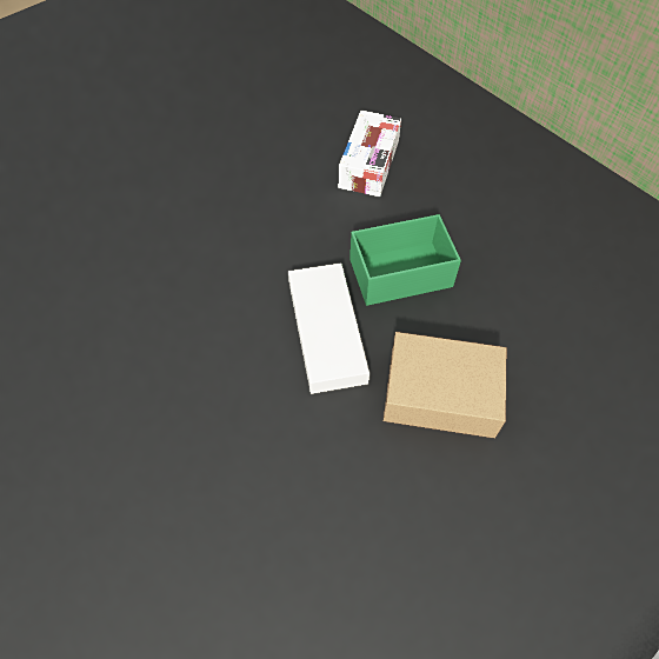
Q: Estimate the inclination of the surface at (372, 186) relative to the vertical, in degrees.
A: approx. 0 degrees
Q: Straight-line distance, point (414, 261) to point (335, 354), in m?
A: approx. 0.152 m
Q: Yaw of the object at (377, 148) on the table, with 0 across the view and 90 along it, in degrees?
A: approx. 74 degrees
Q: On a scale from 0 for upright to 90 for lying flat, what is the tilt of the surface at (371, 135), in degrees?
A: approx. 90 degrees
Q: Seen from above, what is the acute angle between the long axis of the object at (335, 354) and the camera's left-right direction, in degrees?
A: approx. 79 degrees
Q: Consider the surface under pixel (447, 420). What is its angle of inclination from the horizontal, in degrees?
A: approx. 90 degrees
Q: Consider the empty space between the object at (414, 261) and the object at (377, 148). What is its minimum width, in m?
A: approx. 0.078 m
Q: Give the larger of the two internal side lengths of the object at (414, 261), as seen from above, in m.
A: approx. 0.090 m
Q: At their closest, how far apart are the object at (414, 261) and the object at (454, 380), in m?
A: approx. 0.059 m
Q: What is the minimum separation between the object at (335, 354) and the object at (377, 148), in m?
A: approx. 0.121 m
